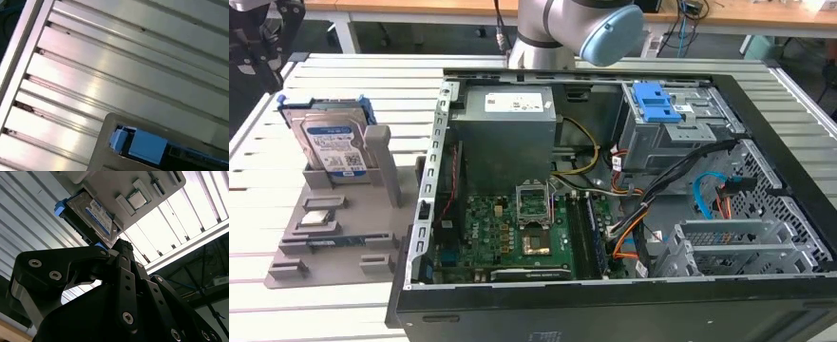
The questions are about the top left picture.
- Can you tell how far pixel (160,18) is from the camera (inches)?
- 15.5 inches
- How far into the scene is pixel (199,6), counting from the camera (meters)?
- 0.395 meters
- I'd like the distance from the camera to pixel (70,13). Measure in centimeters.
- 39.6 centimeters
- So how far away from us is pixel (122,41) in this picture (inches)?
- 15.3 inches
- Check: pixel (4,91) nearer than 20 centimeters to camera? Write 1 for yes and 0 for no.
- 0
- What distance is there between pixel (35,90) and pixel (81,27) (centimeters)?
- 10.9 centimeters
